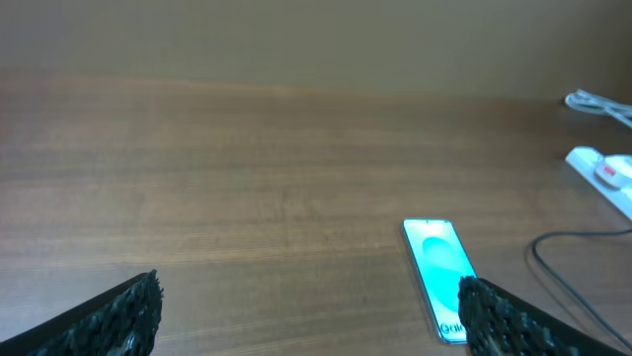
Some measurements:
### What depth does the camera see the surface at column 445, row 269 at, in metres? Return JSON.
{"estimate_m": 0.358}

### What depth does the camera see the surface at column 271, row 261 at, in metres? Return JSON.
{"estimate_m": 0.340}

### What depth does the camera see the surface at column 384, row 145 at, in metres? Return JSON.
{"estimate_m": 0.529}

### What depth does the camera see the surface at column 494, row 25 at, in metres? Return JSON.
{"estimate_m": 0.618}

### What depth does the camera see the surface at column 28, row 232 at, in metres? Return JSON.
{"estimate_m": 0.319}

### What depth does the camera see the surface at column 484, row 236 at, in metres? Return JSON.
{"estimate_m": 0.414}

